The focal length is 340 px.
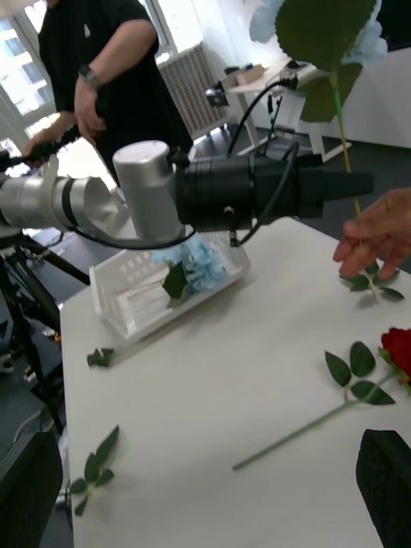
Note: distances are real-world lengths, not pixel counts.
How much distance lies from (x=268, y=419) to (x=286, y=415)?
0.096 feet

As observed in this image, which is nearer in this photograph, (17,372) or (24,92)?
(17,372)

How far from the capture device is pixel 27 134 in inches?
155.45

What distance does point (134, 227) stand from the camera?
0.424 m

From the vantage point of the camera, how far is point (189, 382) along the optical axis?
654 millimetres

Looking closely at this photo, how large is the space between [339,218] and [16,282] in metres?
1.857

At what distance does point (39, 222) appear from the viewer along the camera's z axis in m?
0.428

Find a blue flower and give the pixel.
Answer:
(268,18)

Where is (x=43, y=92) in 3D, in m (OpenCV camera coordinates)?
(-1.810, -2.092, 3.817)

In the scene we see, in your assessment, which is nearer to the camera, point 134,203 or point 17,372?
point 134,203

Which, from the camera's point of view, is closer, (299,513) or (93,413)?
(299,513)

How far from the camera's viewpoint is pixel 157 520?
48.4 centimetres

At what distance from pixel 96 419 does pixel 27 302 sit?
62.4cm

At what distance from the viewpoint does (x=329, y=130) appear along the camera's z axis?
302.0 centimetres

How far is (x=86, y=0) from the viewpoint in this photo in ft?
3.673

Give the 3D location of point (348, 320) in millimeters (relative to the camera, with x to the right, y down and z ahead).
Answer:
(269, 83, 614)

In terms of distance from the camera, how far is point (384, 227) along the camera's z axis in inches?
14.53

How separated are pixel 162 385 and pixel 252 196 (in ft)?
1.507
